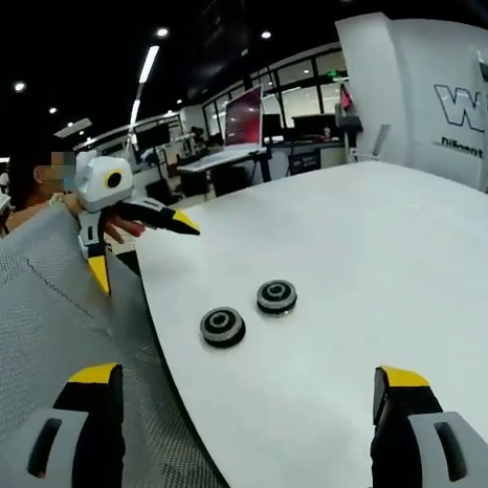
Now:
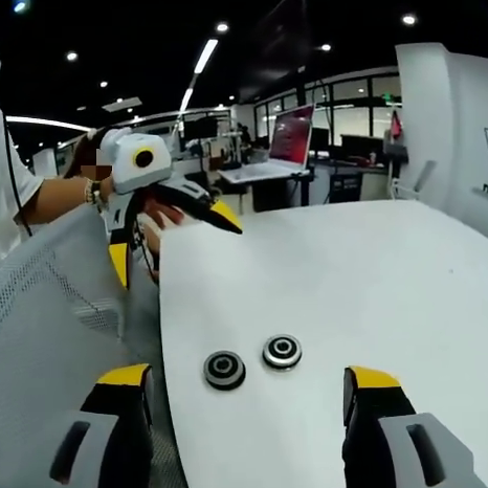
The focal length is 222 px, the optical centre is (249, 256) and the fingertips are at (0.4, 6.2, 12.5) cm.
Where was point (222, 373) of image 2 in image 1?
[219, 328]
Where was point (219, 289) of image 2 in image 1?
[200, 262]
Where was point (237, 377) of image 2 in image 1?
[236, 330]
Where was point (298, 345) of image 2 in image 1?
[292, 287]
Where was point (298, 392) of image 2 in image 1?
[300, 336]
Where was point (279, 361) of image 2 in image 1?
[274, 304]
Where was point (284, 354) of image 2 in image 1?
[278, 296]
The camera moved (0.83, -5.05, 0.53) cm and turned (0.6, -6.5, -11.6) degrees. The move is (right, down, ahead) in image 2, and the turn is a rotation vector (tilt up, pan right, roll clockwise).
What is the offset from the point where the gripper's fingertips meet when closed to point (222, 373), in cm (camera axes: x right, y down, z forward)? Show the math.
In image 1: (219, 328)
Lens distortion: too large to triangulate
Depth ≈ 20.0 cm
Right of the camera ≈ -2.7 cm
Down from the camera ≈ 11.7 cm
From the fingertips = (right, down, depth) - fingertips = (-2.7, 11.7, 20.0) - (0.4, 6.2, 12.5) = (-3.1, 5.5, 7.5) cm
Would closing now pinch that exact spot? no
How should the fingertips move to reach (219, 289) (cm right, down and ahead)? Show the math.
In image 1: (200, 262)
Lens distortion: small
Corrected for the turn = (200, 262) rotated by (-0.6, 6.5, 11.6) degrees = (225, 257)
Shift in y = 257 - 289 = -32 px
Pixels from centre = 257 - 256 = 1 px
Depth = (focal length * move down - pixels from centre * move ahead) / shift = (222 * (-5.05) - 1 * 0.53) / (-32) = (-1121.1 - 0.53) / (-32) = -1121.63 / (-32) = 35.1 cm
Right of the camera = (x - centre x) * depth / focal length = (219 - 249) * 35.1 / 222 = -4.7 cm
Down from the camera = (y - centre y) * depth / focal length = (289 - 256) * 35.1 / 222 = 5.2 cm
From the fingertips = (right, down, depth) - fingertips = (-4.7, 5.2, 35.1) - (0.4, 6.2, 12.5) = (-5.1, -1.0, 22.6) cm
Would closing now pinch that exact spot? no
